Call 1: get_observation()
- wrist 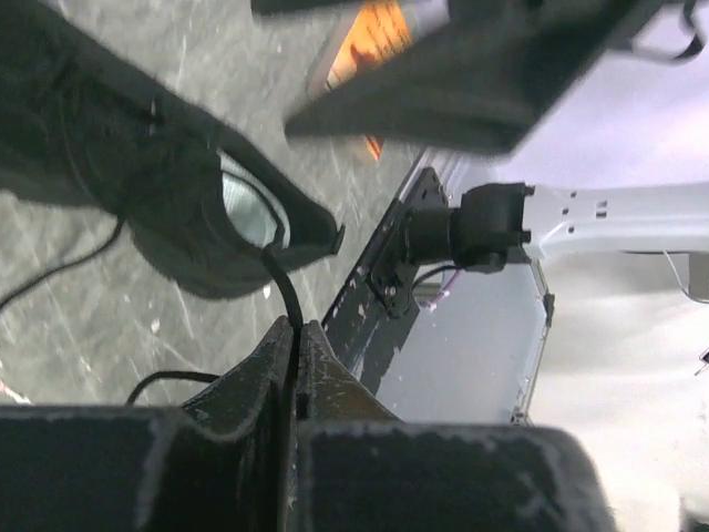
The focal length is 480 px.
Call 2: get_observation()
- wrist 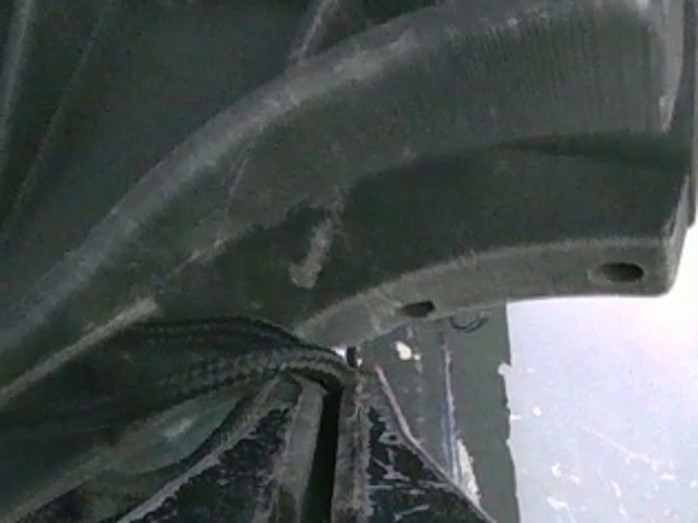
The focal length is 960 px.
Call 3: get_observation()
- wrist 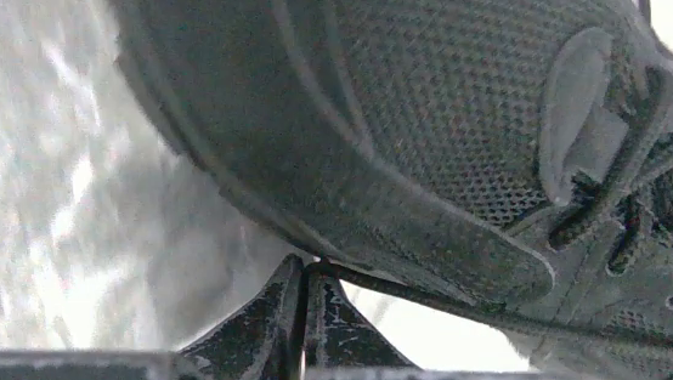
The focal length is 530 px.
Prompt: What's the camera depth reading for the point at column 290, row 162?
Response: From where the picture was taken, the point at column 290, row 162 is about 10.7 cm away.

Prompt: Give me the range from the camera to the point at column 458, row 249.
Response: Looking through the camera, the point at column 458, row 249 is about 11.6 cm away.

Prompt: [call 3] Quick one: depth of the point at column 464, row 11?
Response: Along the camera's viewing axis, the point at column 464, row 11 is 10.1 cm out.

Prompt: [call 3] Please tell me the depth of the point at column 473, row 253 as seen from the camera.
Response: The point at column 473, row 253 appears at a camera distance of 11.7 cm.

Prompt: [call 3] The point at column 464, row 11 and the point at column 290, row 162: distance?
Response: Straight-line distance, the point at column 464, row 11 to the point at column 290, row 162: 4.5 cm.

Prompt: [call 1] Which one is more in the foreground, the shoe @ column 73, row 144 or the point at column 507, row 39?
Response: Of the shoe @ column 73, row 144 and the point at column 507, row 39, the shallower in depth is the point at column 507, row 39.

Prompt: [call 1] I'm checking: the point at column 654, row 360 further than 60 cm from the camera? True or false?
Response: True.

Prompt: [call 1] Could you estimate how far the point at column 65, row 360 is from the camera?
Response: The point at column 65, row 360 lies at roughly 27.8 cm from the camera.

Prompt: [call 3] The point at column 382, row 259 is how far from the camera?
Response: The distance from the camera to the point at column 382, row 259 is 12.1 cm.

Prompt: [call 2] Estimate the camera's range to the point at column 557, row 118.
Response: Along the camera's viewing axis, the point at column 557, row 118 is 10.1 cm out.

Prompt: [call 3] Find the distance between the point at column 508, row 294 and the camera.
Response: The point at column 508, row 294 sits 12.7 cm from the camera.

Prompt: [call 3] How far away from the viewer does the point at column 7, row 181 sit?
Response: The depth of the point at column 7, row 181 is 10.6 cm.

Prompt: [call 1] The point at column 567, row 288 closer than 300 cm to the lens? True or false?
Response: True.

